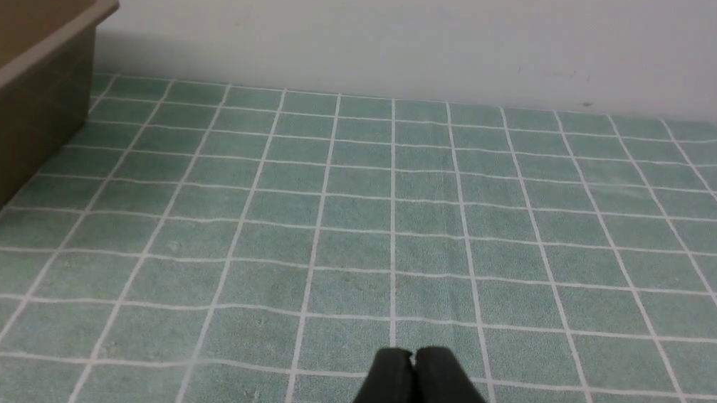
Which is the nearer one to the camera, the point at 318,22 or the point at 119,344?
the point at 119,344

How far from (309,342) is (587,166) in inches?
11.27

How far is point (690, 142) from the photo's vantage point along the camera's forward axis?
1.793 feet

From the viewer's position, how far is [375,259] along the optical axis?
39.4 centimetres

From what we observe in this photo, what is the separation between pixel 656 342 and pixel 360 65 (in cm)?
35.4

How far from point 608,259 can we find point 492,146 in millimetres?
154

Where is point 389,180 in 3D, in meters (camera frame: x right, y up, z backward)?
(0.022, 0.016, -0.473)

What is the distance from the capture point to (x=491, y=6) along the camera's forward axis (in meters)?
0.55

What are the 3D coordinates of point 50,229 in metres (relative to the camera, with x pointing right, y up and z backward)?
(-0.187, -0.018, -0.405)

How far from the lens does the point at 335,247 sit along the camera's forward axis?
1.317 ft

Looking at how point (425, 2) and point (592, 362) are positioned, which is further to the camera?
point (425, 2)

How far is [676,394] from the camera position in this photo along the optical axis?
0.31m

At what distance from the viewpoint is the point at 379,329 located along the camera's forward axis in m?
0.34

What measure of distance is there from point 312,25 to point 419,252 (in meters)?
0.26

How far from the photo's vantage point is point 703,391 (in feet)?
1.03

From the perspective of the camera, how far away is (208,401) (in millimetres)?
300

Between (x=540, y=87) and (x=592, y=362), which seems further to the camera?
(x=540, y=87)

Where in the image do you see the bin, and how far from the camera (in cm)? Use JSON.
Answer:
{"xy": [3, 125], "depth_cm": 39.2}
